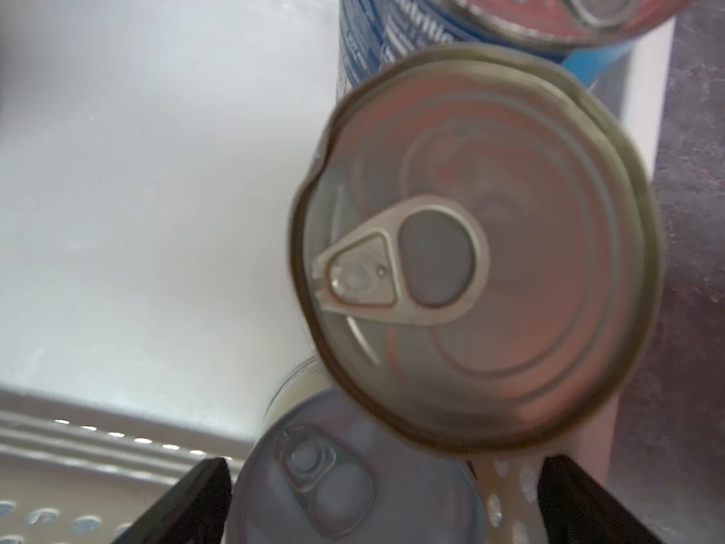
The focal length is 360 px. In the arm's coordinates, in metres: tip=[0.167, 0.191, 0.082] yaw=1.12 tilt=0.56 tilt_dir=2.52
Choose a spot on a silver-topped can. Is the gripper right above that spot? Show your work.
Silver-topped can: pixel (474, 226)
Going straight down, the gripper lands at: (377, 461)
Offset right in the image ≈ 0.015 m
Offset up in the image ≈ 0.057 m
Image right, in the arm's axes = (cos(yaw), sin(yaw)) = (cos(1.12), sin(1.12)) = (0.436, 0.900)
Image up, in the arm's axes = (-sin(yaw), cos(yaw)) = (-0.900, 0.436)
Move = offset right × image right + offset up × image up = 0.015 × (0.436, 0.900) + 0.057 × (-0.900, 0.436) = (-0.045, 0.038) m
Goal = tip + move = (0.167, 0.191) + (-0.045, 0.038) = (0.122, 0.229) m
Distance to move = √((-0.045)² + 0.038²) = 0.059 m
Lined up (within 0.02 m)? 0.059 ≥ 0.02, so no
